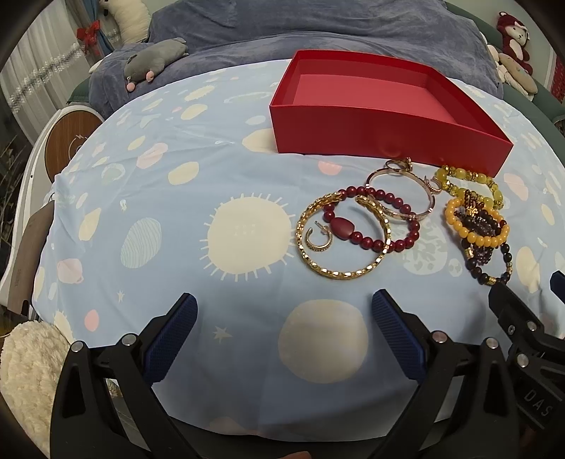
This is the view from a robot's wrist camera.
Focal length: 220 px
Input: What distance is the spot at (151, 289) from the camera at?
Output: Roughly 13.2 cm
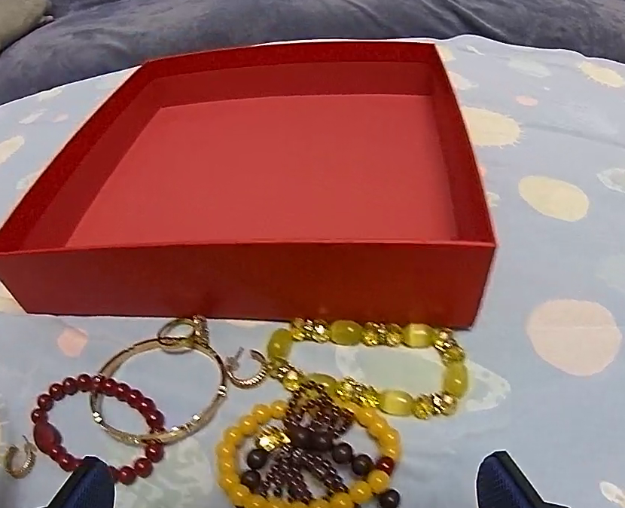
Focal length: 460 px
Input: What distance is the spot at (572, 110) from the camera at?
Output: Roughly 35.0 cm
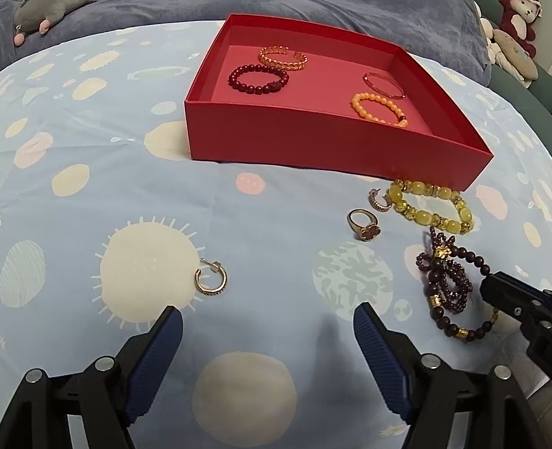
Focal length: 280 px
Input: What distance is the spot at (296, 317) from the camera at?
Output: Roughly 13.7 cm
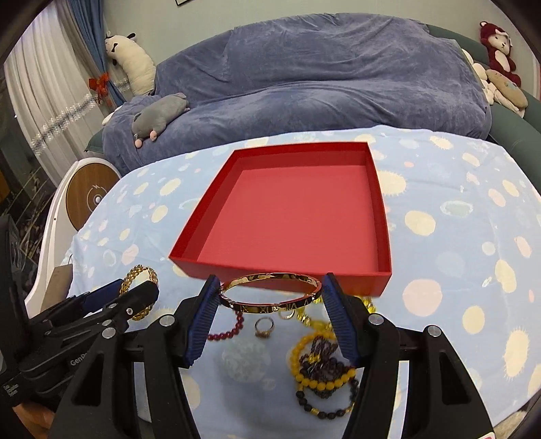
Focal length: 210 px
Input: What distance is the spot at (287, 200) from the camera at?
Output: Roughly 32.3 cm
